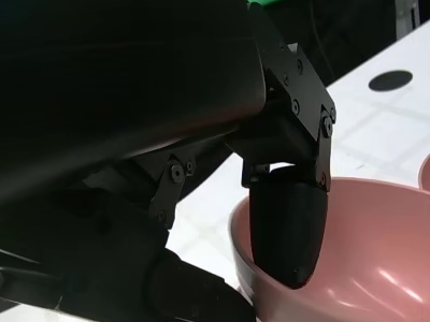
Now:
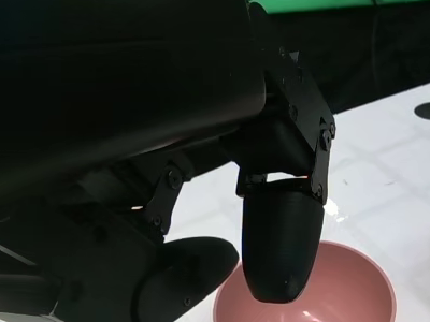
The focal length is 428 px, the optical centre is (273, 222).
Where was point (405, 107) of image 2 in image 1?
[360, 85]
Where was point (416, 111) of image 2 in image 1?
[371, 85]
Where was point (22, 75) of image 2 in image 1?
on the gripper
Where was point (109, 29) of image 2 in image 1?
on the gripper
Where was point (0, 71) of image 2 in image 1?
on the gripper
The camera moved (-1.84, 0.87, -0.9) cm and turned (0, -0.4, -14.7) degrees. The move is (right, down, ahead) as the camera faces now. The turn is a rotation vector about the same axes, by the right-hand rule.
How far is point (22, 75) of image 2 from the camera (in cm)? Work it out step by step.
Match in image 1: it moves with the camera, so can't triangulate
Depth ≈ 5.4 cm
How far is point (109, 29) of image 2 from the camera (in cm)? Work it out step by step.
Match in image 1: it moves with the camera, so can't triangulate
Depth ≈ 6.1 cm
